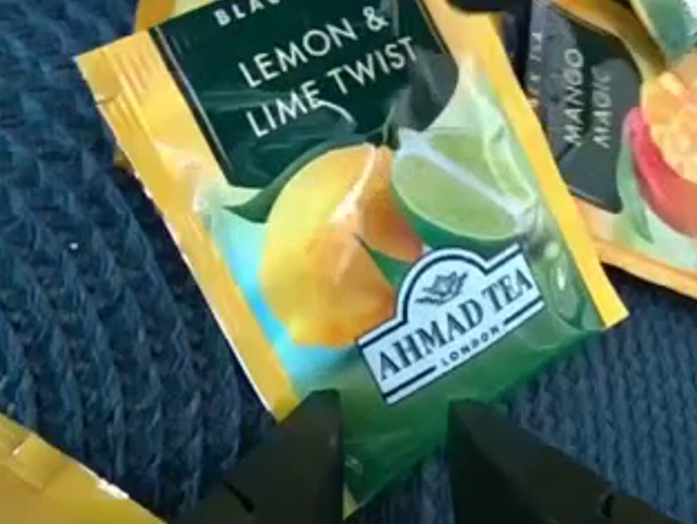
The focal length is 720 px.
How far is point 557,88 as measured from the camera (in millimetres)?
141

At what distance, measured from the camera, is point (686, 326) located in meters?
0.150

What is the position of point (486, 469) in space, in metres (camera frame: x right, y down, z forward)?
(0.016, 0.025, 0.085)

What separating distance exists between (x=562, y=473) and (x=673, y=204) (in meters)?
0.090

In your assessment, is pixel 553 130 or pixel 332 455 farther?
pixel 553 130

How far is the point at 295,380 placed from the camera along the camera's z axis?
10.3 cm

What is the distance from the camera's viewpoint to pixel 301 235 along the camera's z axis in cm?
10.5

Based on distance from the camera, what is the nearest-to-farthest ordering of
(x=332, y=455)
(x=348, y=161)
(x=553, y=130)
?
1. (x=332, y=455)
2. (x=348, y=161)
3. (x=553, y=130)

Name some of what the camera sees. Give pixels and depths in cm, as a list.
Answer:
- yellow-and-green lemon-lime tea sachet (350, 228): 10.7 cm

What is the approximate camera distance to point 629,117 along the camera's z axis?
15.0cm

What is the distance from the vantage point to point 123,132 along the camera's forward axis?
0.322 feet

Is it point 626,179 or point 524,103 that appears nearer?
point 524,103

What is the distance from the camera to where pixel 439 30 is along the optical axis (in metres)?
0.114

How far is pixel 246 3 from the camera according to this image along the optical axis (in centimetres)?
10.6

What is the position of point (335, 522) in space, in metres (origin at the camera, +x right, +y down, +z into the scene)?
(-0.002, 0.034, 0.092)

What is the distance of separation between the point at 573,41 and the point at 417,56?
50mm

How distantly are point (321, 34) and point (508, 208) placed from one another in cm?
3.9

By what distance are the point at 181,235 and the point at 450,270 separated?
4.1 centimetres
